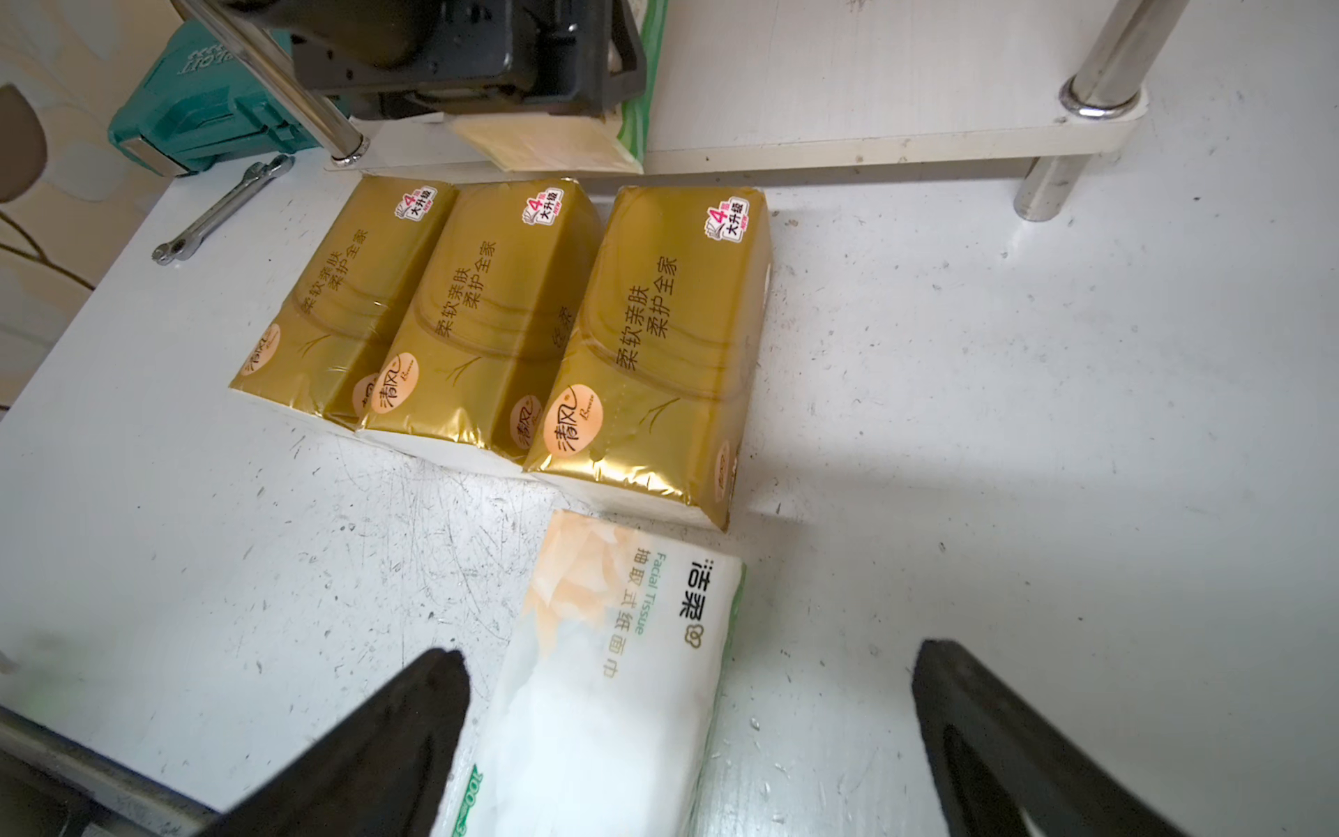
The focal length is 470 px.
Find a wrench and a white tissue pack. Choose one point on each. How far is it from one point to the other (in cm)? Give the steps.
Wrench: at (262, 172), depth ≈ 47.3 cm
White tissue pack: at (597, 722), depth ≈ 18.1 cm
Gap in the image plane ≈ 51.6 cm
Depth gap = 47.3 - 18.1 = 29.2 cm
Total distance = √(gap in the image plane² + depth gap²) = √(51.6² + 29.2²) = 59.3 cm
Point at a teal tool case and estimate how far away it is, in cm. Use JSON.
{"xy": [202, 114], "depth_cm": 45.4}
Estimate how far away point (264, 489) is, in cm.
33.2
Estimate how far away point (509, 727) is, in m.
0.19
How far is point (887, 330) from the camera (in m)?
0.27
